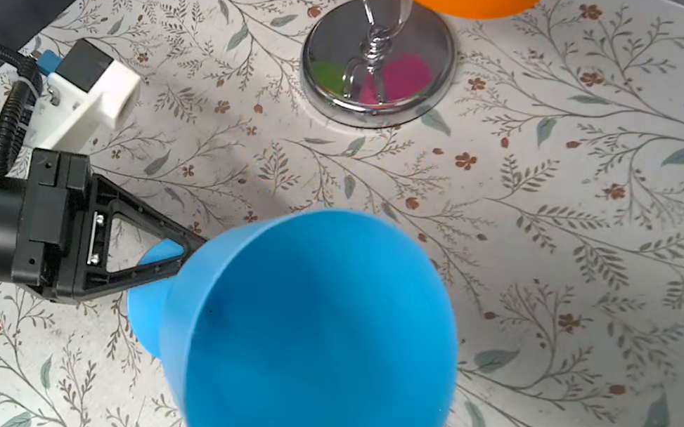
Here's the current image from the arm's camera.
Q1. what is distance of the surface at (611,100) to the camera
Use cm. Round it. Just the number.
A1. 51

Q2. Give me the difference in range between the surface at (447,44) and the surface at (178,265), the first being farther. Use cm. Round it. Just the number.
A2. 25

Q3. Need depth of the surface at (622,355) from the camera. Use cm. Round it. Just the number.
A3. 41

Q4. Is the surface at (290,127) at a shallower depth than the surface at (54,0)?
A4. Yes.

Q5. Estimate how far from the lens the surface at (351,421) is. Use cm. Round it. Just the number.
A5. 17

